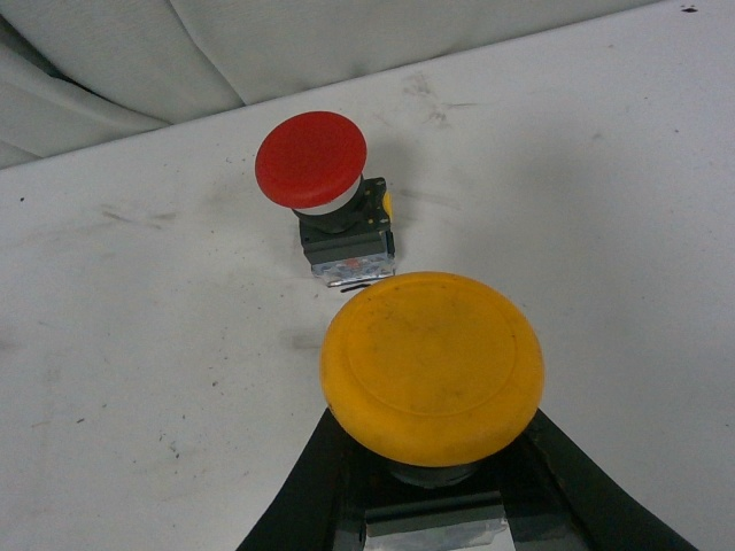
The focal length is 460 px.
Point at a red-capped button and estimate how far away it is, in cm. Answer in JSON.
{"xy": [312, 155], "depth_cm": 15.0}
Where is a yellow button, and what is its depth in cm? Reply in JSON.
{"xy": [432, 364], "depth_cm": 7.1}
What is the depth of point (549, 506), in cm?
6.2
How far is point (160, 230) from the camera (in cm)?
24.8
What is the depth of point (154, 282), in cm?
23.4
